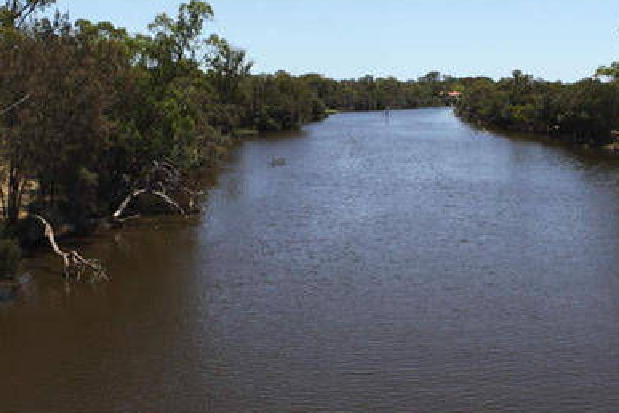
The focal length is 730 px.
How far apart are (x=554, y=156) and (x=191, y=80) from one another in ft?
134

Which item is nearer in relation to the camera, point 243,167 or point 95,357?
point 95,357

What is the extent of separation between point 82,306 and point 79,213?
11.2 meters

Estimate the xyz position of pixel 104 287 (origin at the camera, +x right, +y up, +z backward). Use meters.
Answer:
(-7.04, -2.79, -27.16)

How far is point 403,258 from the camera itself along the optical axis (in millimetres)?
29551

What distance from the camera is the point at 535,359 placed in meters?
18.6

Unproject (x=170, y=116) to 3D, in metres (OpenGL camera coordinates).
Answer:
(-6.76, 4.53, -37.53)

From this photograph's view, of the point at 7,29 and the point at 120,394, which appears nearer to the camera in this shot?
the point at 120,394

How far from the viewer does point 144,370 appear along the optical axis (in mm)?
19391

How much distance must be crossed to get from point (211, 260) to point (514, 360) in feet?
50.0

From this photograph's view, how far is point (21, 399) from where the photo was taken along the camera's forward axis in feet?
59.1

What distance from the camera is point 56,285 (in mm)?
27408

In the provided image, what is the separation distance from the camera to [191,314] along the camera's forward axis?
2373cm

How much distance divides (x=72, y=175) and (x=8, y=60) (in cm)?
763

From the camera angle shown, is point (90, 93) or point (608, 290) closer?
point (608, 290)

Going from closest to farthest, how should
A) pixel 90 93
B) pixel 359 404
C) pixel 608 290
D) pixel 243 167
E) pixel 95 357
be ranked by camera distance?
1. pixel 359 404
2. pixel 95 357
3. pixel 608 290
4. pixel 90 93
5. pixel 243 167

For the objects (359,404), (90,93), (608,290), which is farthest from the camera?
(90,93)

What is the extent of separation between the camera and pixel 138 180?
39278mm

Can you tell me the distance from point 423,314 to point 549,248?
11093 millimetres

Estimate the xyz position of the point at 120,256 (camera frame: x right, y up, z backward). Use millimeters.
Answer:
(-7633, -2034, -31802)

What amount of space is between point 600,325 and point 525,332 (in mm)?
2417

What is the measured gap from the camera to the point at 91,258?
31375mm

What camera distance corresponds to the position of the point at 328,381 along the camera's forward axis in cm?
1790
